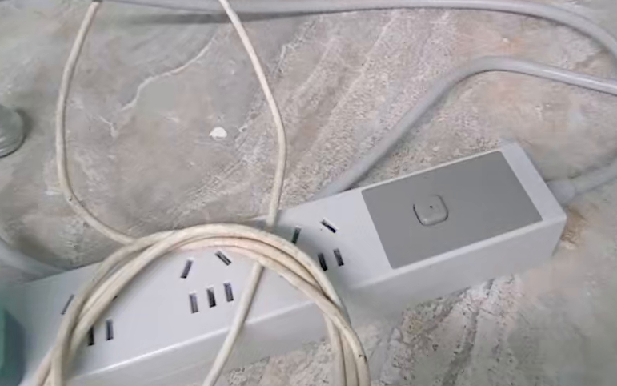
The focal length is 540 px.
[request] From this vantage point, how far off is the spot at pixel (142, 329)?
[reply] approximately 20.0 cm
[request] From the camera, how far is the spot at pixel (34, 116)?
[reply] approximately 30.9 cm
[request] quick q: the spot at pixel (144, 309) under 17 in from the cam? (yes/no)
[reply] yes
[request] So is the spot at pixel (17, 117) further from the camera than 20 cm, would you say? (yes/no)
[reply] yes
